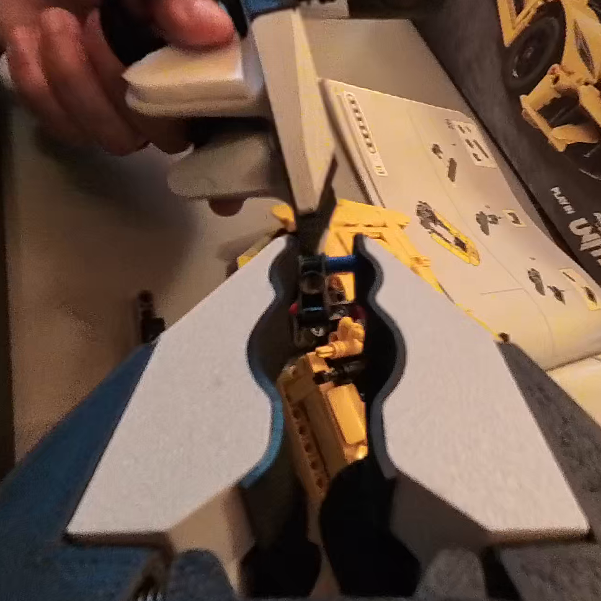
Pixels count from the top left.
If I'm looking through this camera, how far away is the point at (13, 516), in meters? 0.068
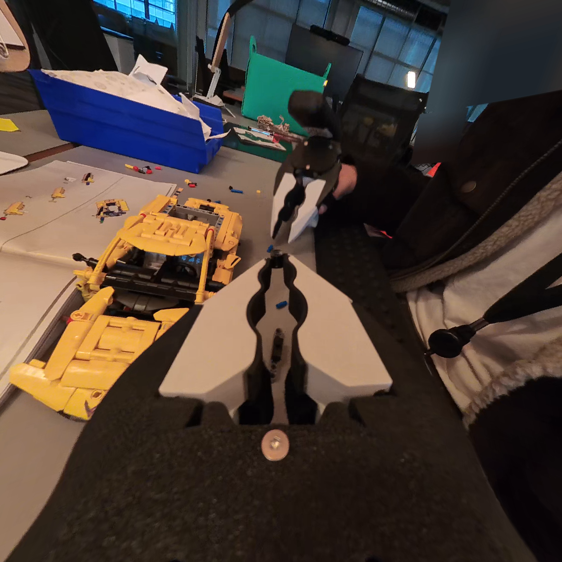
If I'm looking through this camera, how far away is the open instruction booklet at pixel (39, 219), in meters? 0.265
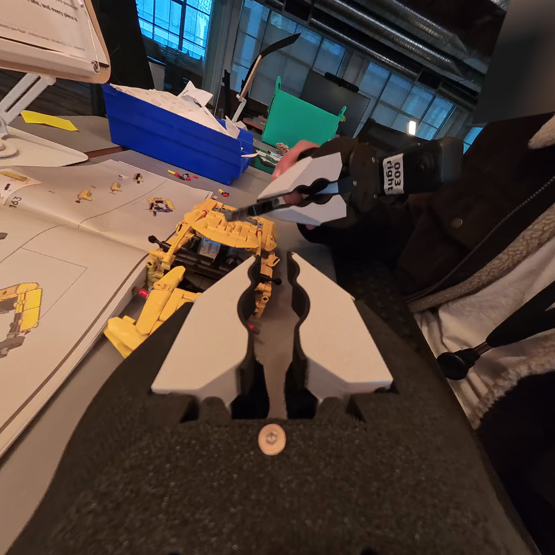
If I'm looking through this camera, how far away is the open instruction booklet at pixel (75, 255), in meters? 0.201
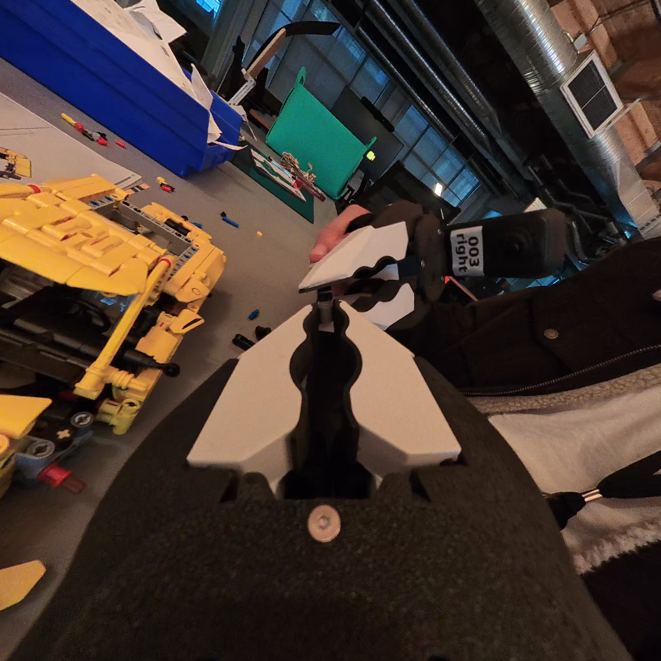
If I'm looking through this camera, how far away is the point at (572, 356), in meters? 0.264
